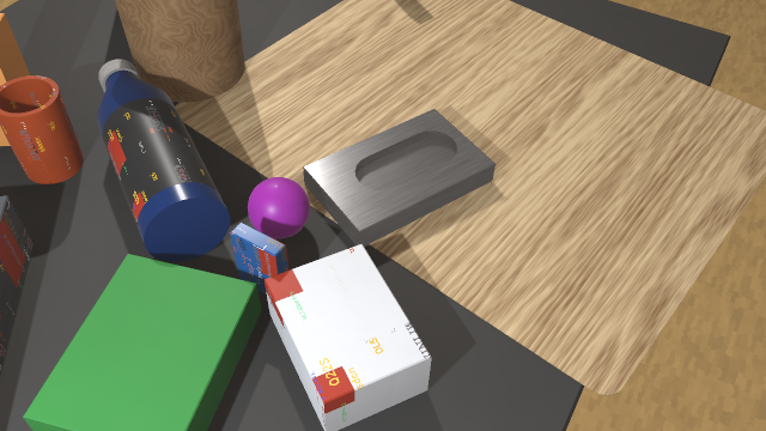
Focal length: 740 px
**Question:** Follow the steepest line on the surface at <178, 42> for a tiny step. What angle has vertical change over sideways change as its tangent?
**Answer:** 89 degrees

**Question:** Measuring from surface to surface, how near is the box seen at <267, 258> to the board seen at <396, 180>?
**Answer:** 5.8 cm

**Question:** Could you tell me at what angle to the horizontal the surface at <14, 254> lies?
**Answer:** 90 degrees

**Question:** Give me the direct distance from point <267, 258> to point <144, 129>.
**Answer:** 13.8 cm

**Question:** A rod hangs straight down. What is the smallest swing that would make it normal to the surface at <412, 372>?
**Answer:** 89 degrees

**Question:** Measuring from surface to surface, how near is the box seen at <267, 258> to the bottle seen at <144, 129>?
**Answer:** 2.7 cm

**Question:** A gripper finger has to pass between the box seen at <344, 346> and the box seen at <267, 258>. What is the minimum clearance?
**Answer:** 0.5 cm

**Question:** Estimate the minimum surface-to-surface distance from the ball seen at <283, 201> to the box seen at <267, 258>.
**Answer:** 2.1 cm

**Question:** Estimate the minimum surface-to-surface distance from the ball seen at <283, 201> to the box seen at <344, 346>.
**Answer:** 4.5 cm

